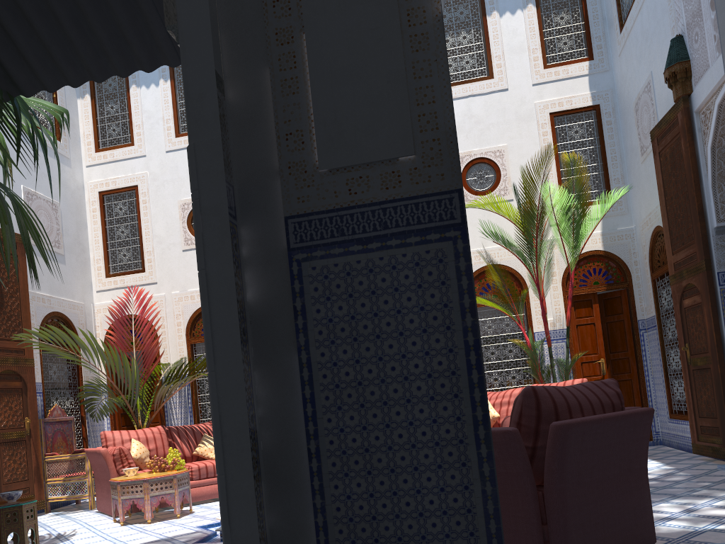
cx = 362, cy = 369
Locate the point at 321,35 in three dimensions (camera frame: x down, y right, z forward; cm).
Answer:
(-90, -11, 166)

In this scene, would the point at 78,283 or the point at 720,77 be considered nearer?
the point at 720,77

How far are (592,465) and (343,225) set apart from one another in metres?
1.25

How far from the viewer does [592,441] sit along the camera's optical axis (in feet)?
7.12

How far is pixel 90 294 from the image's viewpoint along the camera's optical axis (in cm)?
679

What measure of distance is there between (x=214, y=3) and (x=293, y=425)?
1181mm

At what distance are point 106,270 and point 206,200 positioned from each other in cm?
601

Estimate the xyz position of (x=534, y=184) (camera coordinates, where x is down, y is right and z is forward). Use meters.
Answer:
(-1.60, 1.49, 5.34)

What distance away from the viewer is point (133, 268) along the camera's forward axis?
929cm

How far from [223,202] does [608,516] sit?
5.65ft

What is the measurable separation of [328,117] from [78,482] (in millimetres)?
5464

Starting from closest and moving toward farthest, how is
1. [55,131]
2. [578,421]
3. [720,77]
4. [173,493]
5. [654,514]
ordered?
[578,421], [654,514], [720,77], [173,493], [55,131]

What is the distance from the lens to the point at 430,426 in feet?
5.18

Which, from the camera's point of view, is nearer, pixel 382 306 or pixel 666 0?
pixel 382 306

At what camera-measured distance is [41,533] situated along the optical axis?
437cm

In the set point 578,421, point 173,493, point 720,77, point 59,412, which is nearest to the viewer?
point 578,421

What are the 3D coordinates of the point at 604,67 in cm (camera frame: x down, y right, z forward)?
(-293, 234, 601)

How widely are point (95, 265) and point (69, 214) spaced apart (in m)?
0.60

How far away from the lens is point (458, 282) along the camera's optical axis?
5.18 ft

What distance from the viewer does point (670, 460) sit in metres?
4.69

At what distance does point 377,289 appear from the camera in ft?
5.30

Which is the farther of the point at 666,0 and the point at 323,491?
the point at 666,0

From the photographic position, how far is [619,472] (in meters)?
2.30
